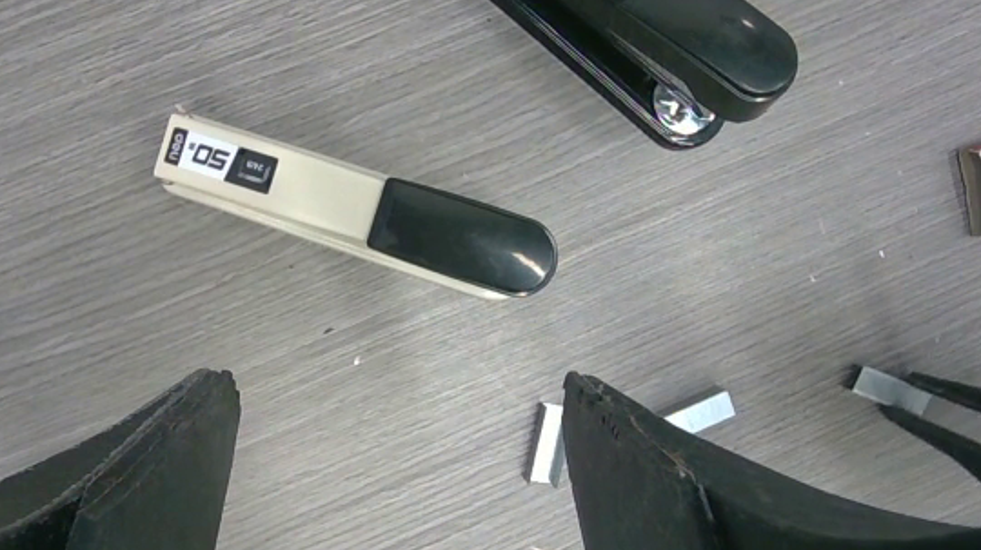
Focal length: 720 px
### Ignoring left-right and up-down, how far ahead of the fingers along the approach axis is the black stapler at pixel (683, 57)? Round it.
5 inches

### Compute the lateral displacement of the black stapler from the center of the fingertips. Round it.
right by 4 inches

